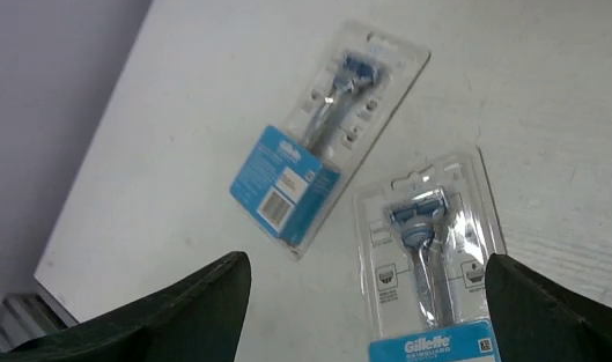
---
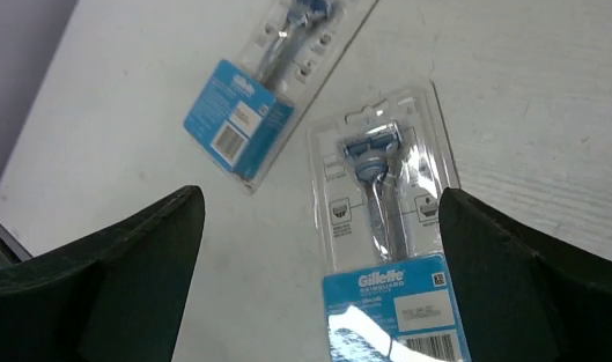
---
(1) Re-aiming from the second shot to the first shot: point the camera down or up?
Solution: Up.
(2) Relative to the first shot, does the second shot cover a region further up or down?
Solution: Down.
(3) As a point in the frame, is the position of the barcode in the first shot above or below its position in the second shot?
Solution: Below.
